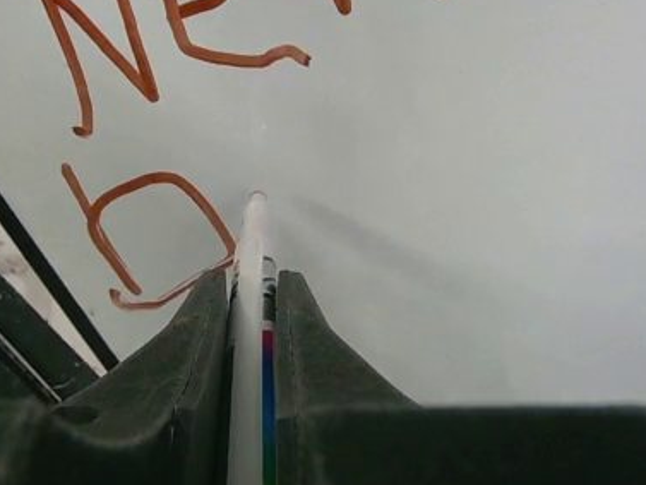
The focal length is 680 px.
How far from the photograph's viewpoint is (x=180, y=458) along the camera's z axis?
7.1 centimetres

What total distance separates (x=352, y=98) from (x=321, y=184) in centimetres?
2.8

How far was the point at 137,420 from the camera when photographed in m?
0.07

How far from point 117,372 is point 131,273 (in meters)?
0.13

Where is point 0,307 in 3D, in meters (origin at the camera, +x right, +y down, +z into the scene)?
(-0.181, 0.037, 0.370)

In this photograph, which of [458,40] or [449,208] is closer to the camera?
[458,40]

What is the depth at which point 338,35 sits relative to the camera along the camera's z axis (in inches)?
7.02

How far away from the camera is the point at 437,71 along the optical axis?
0.608 ft

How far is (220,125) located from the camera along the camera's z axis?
0.19 metres

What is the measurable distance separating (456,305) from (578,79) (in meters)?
0.08

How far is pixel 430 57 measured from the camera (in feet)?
0.60

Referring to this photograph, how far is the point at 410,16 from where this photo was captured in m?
0.18

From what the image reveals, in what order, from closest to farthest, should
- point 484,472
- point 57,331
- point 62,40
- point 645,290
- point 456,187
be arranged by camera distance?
1. point 484,472
2. point 62,40
3. point 456,187
4. point 645,290
5. point 57,331

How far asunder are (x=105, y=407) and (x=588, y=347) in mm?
203

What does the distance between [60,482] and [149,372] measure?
0.164 ft

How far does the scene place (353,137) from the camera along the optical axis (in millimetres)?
194

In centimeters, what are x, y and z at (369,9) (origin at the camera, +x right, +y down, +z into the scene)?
(1.2, -6.2, 17.5)

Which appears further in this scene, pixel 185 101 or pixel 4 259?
pixel 4 259

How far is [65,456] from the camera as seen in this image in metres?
0.04

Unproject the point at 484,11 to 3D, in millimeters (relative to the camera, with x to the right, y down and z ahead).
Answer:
(43, -62, 178)

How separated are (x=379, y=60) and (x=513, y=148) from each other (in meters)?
0.05

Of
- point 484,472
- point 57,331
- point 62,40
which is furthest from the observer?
point 57,331

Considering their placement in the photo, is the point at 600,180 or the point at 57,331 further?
the point at 57,331
